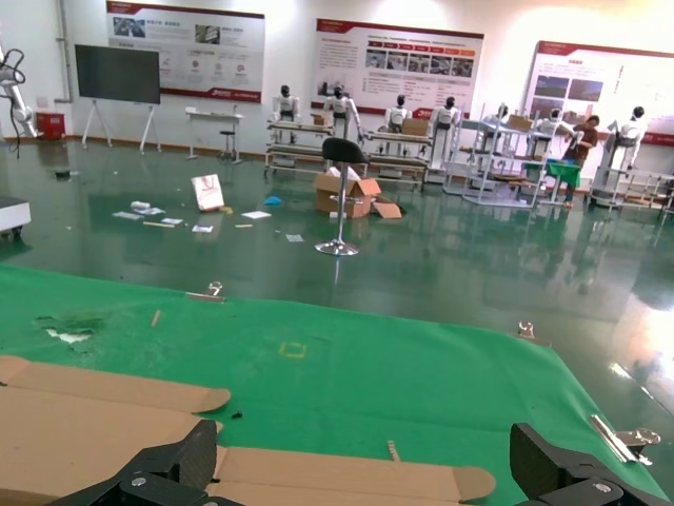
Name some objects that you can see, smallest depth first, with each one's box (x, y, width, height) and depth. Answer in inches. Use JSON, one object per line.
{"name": "flattened brown cardboard box", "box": [207, 447, 288, 59], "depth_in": 15.9}
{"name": "flattened brown cardboard box", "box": [0, 356, 231, 150], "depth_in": 16.1}
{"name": "open cardboard box", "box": [0, 355, 495, 151], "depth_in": 16.2}
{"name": "metal binder clip", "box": [590, 414, 71, 52], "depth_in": 19.8}
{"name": "metal binder clip", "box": [185, 281, 40, 23], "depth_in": 31.2}
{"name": "black bar stool", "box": [315, 137, 53, 119], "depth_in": 115.4}
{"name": "white paper bag", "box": [192, 174, 32, 37], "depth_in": 160.2}
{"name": "open cardboard box", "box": [314, 173, 66, 45], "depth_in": 171.8}
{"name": "humanoid robot", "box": [612, 106, 36, 65], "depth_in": 206.1}
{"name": "wall poster board", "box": [524, 41, 150, 106], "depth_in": 207.0}
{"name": "wall poster board", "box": [312, 19, 171, 99], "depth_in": 224.3}
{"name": "humanoid robot", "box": [429, 97, 31, 73], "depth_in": 224.8}
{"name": "humanoid robot", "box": [378, 95, 34, 61], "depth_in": 229.5}
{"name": "humanoid robot", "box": [323, 85, 39, 56], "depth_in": 231.1}
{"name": "wall poster board", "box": [106, 1, 158, 101], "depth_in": 231.8}
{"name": "humanoid robot", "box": [274, 84, 26, 60], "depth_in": 236.7}
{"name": "black flat screen display", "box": [75, 44, 85, 60], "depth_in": 236.8}
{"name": "red box", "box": [36, 113, 29, 27], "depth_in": 240.3}
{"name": "white standing desk", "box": [185, 108, 59, 56], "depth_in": 240.6}

